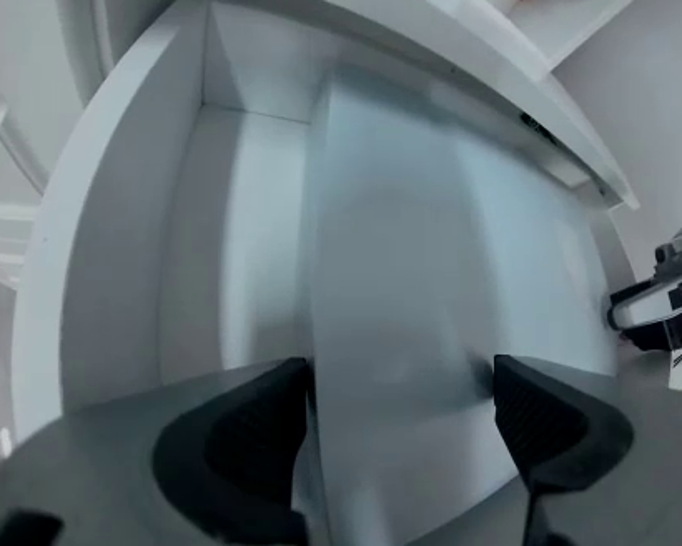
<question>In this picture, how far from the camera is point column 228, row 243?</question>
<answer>Point column 228, row 243 sits about 5.4 inches away.</answer>
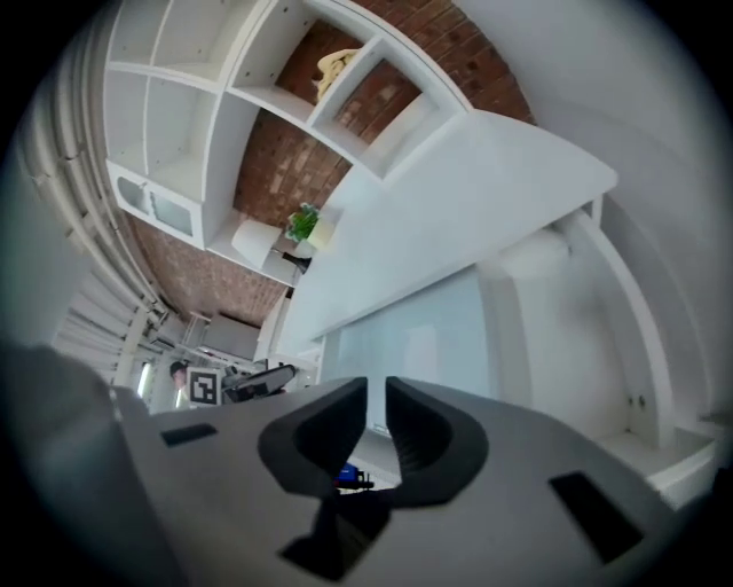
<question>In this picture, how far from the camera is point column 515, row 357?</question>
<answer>Point column 515, row 357 sits about 6.2 inches away.</answer>
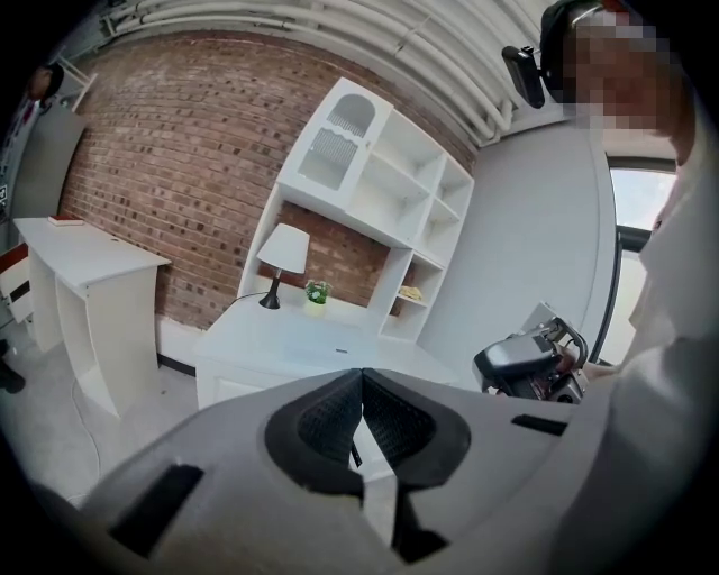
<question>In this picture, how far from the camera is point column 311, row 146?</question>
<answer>Point column 311, row 146 sits about 22.1 inches away.</answer>
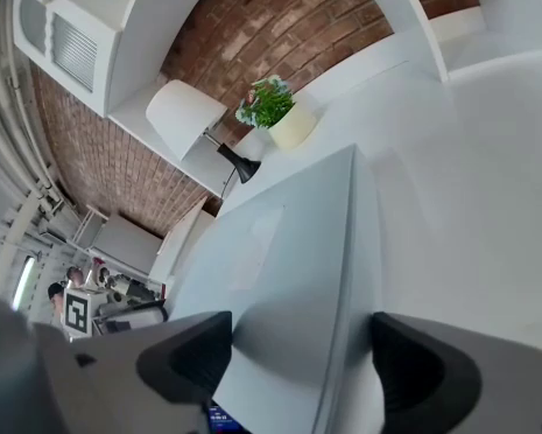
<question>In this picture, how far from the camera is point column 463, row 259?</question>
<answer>Point column 463, row 259 sits about 3.4 inches away.</answer>
